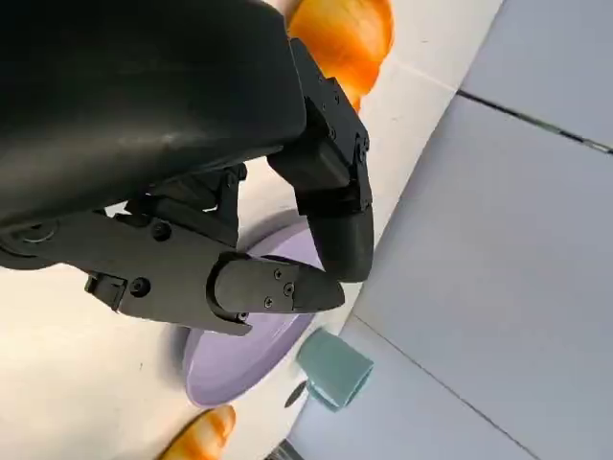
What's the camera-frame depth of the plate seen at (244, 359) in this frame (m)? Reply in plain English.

Seen from the camera, the plate seen at (244, 359) lies at a depth of 0.381m.

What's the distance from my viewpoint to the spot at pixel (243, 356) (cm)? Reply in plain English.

From where the picture was taken, the spot at pixel (243, 356) is about 37.9cm away.

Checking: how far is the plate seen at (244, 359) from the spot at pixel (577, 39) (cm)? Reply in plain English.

The real-world distance between the plate seen at (244, 359) and the spot at pixel (577, 39) is approximately 50.0cm.

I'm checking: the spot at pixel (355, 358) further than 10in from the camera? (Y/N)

Y

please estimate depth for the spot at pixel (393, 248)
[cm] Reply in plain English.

The spot at pixel (393, 248) appears at a camera distance of 58.3cm.

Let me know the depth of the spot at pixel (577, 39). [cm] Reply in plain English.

The distance from the camera to the spot at pixel (577, 39) is 41.3cm.

